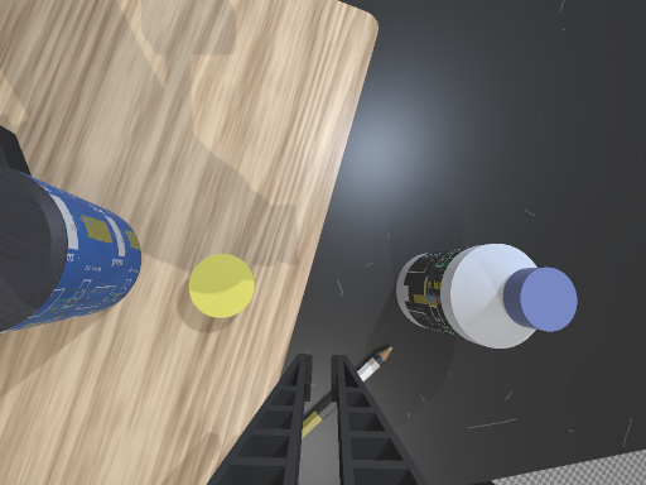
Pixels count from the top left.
### Can you measure the bottle at (485, 294) to the cap at (221, 286)? Tell me briefly.
Roughly 16.2 cm in a straight line.

### the depth at the can at (59, 254)? Tell me briefly.
Roughly 15.9 cm from the viewpoint.

### Depth to the bottle at (485, 294), please. Tell me briefly.
The camera is 19.6 cm from the bottle at (485, 294).

